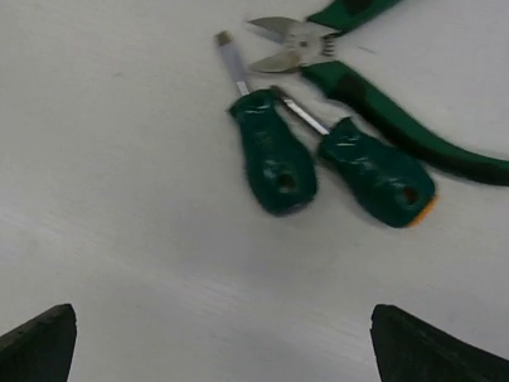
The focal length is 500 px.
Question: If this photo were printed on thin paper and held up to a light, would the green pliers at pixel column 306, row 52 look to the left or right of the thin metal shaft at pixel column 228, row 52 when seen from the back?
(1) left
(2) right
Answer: (1)

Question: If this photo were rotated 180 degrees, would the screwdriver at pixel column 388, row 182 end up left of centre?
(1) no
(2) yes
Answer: (2)

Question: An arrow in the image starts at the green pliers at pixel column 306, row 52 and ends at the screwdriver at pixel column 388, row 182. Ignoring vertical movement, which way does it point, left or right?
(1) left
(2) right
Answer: (2)

